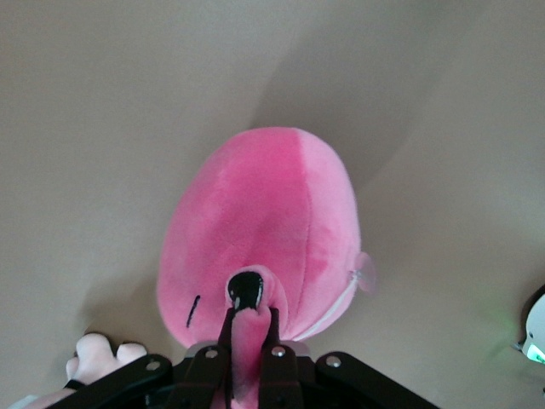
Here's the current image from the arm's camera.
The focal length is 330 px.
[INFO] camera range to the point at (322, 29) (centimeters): 31.7
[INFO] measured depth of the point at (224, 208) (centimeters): 17.4
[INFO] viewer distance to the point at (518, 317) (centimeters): 48.3
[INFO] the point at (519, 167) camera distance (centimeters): 38.4
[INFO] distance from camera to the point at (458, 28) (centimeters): 32.0
